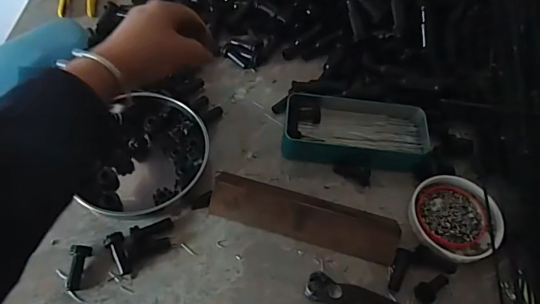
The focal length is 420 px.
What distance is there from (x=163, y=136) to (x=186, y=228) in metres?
0.102

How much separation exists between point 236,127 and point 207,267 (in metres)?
0.162

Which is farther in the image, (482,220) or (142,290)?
(482,220)

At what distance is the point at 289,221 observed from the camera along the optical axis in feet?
1.316

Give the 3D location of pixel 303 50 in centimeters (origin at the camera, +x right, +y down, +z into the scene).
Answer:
(4.3, -13.2, 54.2)

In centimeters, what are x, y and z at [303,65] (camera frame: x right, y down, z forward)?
(4.3, -11.1, 53.4)

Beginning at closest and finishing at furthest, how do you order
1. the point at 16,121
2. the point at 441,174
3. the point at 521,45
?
1. the point at 16,121
2. the point at 441,174
3. the point at 521,45

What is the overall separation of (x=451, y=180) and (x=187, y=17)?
1.048 ft

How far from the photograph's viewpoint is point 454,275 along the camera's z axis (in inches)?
15.56

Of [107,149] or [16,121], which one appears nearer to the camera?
[16,121]

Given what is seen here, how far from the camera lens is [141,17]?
360 millimetres

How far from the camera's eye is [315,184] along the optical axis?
0.440 m

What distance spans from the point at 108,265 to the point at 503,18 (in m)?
0.552

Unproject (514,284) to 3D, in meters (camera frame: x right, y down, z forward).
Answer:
(0.227, 0.123, 0.387)

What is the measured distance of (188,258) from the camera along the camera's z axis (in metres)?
0.386

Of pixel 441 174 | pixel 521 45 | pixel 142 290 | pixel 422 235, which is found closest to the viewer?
pixel 142 290

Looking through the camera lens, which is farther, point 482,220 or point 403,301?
point 482,220

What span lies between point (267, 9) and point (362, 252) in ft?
1.083

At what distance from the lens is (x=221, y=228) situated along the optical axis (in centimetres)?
40.3

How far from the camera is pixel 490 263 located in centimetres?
39.3

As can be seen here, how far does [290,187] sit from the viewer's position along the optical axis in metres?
0.437

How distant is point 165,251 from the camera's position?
1.271 feet

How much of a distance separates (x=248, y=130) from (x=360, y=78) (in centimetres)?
15.4
